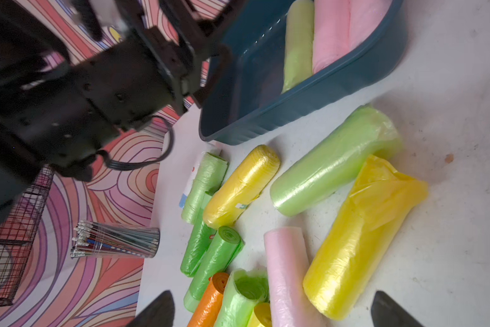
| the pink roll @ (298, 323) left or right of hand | Right |
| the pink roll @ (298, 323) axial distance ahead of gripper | 7.0 cm |
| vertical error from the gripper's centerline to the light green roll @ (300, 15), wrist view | Up 15.1 cm |
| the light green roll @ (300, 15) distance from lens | 30.4 cm |
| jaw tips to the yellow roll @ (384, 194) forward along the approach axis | 9.2 cm |
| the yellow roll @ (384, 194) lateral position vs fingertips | Right 9.2 cm |
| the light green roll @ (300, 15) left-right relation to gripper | Right |
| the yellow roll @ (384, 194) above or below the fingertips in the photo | Above |
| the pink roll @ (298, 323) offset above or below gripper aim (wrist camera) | Down 12.7 cm |
